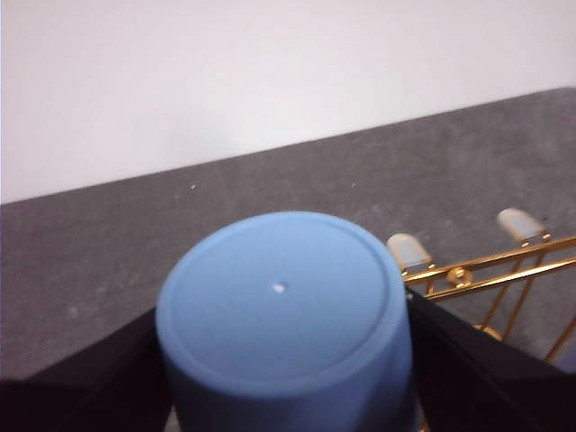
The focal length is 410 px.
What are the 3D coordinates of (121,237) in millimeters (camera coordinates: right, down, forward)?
(-209, 25, 494)

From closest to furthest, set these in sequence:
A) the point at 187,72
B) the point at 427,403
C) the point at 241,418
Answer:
the point at 241,418, the point at 427,403, the point at 187,72

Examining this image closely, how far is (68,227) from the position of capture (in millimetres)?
512

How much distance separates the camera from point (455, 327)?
100mm

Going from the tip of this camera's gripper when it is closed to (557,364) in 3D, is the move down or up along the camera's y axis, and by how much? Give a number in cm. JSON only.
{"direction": "down", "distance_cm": 9.9}

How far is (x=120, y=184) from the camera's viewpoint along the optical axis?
581mm

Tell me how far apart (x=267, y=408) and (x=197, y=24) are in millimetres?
509

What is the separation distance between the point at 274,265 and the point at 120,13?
0.477 meters

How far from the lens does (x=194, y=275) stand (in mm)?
98

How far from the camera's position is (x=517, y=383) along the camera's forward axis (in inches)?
2.87

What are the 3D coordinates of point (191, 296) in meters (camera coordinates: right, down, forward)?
(-0.024, 0.018, 0.094)

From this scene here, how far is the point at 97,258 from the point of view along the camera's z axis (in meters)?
0.467

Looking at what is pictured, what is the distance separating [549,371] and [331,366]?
0.137 ft

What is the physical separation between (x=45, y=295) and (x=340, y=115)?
45.9cm

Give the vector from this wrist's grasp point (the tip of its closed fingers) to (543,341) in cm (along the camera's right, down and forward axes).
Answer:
(22.2, 8.5, 23.3)

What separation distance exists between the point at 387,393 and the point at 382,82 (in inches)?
23.92

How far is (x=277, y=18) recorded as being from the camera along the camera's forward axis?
52.4cm

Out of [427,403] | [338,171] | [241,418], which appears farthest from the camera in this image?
[338,171]

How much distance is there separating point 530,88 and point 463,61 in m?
0.177

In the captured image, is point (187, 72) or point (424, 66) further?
point (424, 66)

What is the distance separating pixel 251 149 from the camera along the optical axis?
2.012ft

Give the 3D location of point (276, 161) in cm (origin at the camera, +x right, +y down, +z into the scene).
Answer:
(-2.7, -8.3, 61.4)

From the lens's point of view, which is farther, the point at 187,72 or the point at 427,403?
the point at 187,72

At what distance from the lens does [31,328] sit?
395 millimetres

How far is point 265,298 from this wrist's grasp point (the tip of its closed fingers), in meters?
0.043

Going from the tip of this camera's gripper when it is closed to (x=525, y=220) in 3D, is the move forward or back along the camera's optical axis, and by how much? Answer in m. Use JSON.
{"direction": "forward", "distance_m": 0.125}

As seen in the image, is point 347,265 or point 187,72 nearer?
point 347,265
